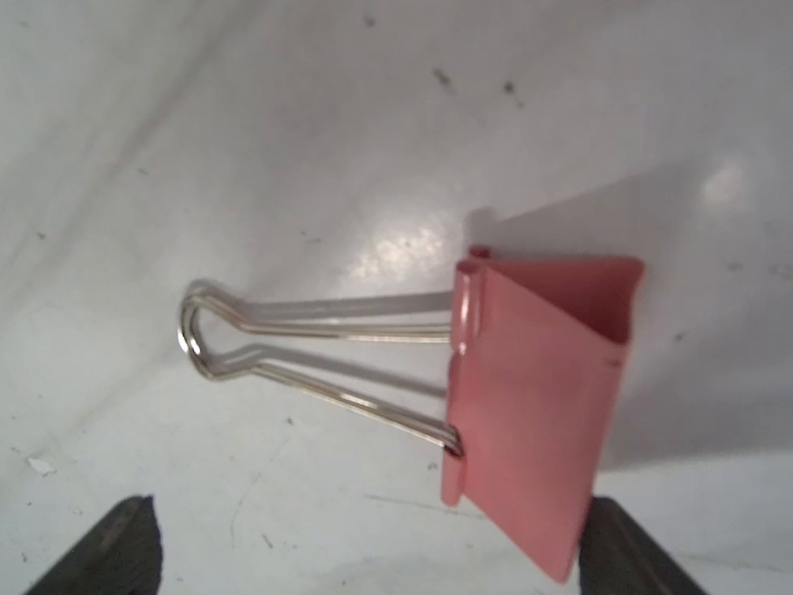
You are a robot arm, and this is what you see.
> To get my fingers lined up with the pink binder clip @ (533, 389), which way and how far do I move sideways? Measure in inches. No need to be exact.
1 inch to the right.
